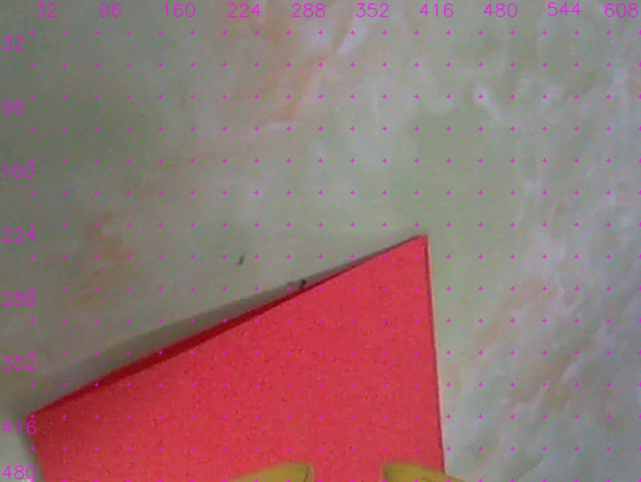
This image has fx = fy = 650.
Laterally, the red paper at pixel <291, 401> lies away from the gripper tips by 1.2 cm to the left.
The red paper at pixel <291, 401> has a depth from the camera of 14.0 cm.
